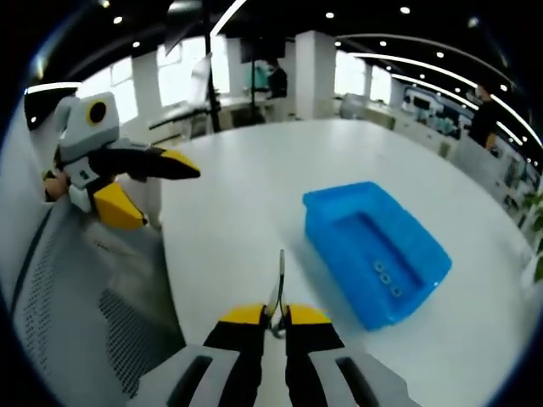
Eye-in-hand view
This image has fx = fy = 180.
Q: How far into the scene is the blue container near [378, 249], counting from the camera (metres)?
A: 0.206 m.
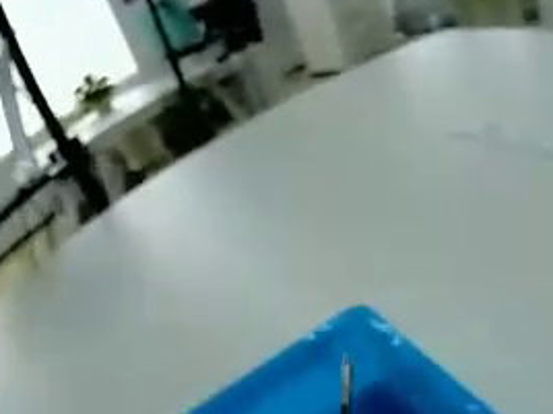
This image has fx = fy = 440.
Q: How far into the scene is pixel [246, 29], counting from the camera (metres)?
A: 2.294 m.
